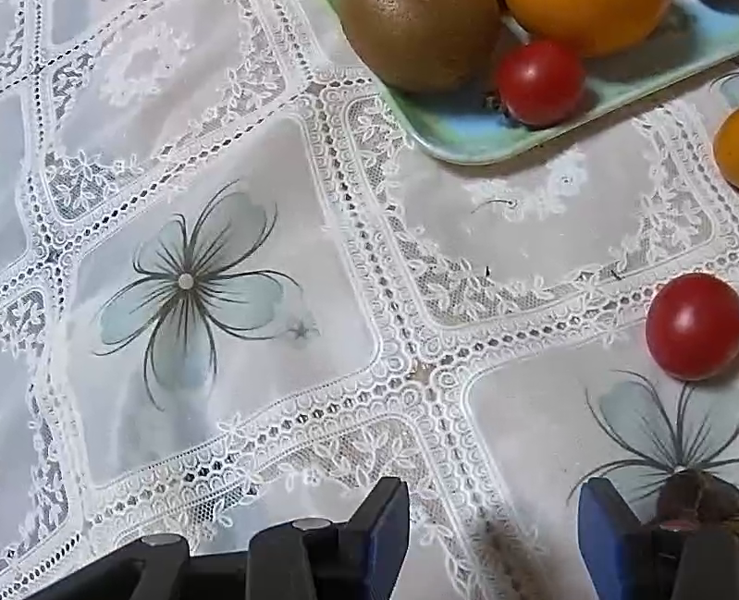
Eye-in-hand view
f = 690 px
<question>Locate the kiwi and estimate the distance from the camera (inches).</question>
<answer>column 420, row 18, 9.0 in</answer>
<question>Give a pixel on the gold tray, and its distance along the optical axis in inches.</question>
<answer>I don't see any gold tray in this image.</answer>
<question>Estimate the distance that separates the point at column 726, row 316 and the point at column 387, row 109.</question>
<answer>5.8 in</answer>
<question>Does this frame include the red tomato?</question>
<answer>yes</answer>
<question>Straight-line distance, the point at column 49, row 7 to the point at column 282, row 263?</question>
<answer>9.8 in</answer>
